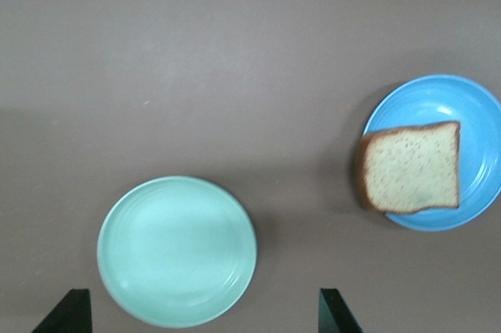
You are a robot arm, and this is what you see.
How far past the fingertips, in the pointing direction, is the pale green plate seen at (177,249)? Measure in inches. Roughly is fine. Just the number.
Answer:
13
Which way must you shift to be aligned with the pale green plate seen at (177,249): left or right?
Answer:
left
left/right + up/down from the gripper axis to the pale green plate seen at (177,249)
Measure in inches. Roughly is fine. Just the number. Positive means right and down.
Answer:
(-2, 4)
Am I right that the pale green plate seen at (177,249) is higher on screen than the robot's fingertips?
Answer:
yes
